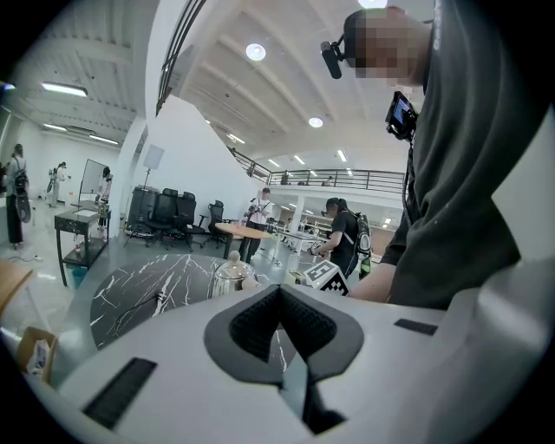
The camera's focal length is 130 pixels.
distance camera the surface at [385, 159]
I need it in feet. about 12.8 feet
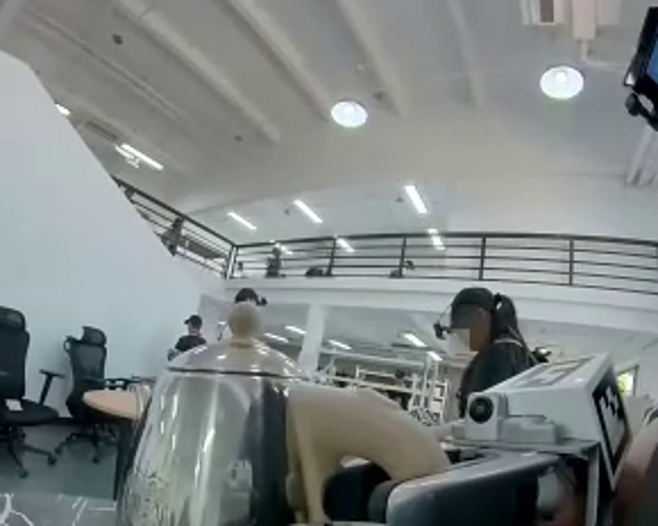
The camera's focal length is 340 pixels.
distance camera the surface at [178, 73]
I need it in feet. about 17.6 feet
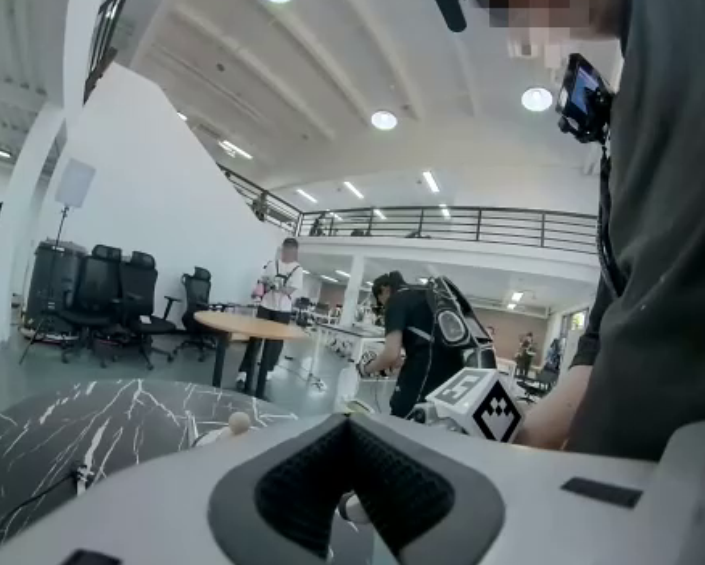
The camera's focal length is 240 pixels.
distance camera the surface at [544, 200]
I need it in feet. about 13.4 feet
